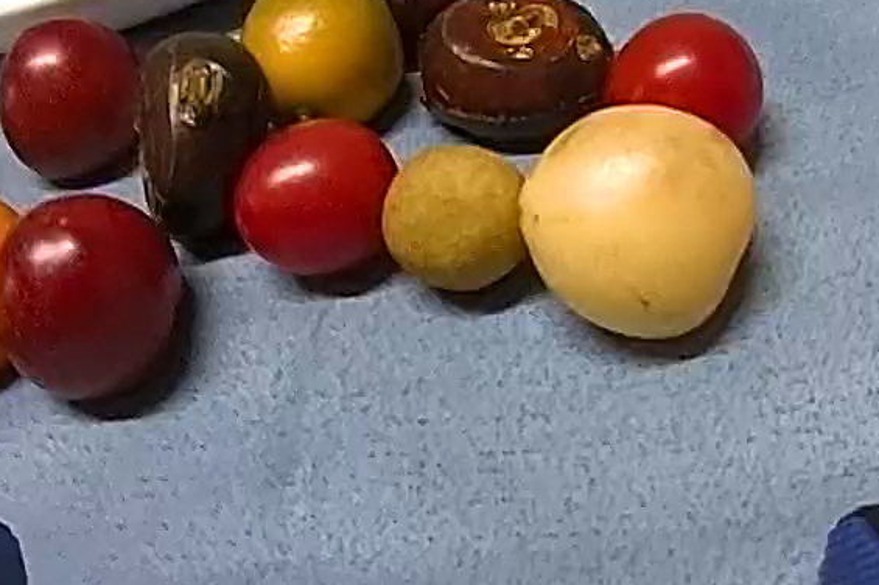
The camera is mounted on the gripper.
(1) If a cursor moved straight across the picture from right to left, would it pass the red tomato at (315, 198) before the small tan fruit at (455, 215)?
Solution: no
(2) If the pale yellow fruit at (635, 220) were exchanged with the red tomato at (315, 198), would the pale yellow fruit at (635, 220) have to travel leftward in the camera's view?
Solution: yes
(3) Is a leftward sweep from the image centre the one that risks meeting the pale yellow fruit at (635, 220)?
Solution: no
